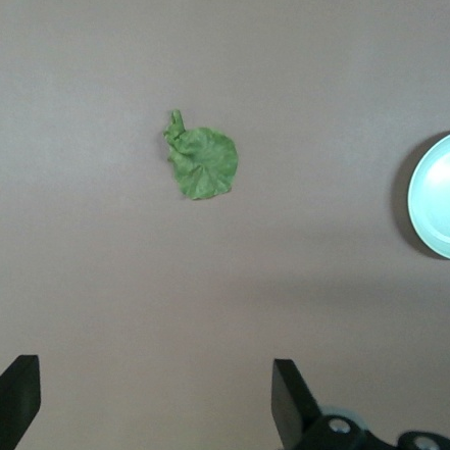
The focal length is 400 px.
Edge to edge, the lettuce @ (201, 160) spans 11.0 cm.
